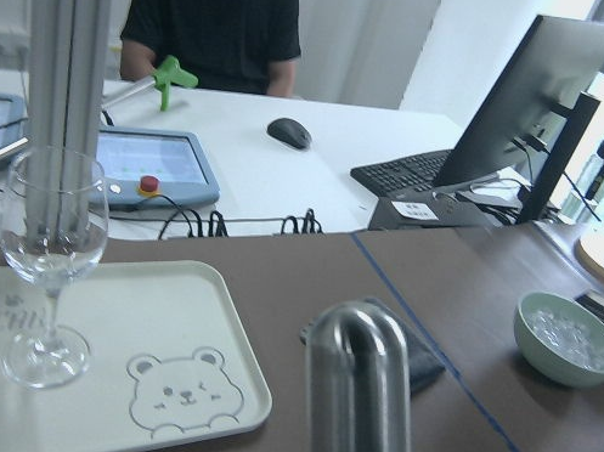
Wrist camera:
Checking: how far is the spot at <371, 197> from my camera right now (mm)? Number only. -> 1180
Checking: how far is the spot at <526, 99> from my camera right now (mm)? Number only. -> 958
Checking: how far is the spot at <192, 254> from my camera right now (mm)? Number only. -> 693
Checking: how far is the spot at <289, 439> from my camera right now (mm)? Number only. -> 521
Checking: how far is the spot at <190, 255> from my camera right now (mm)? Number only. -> 689
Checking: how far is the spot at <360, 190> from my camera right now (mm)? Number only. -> 1191
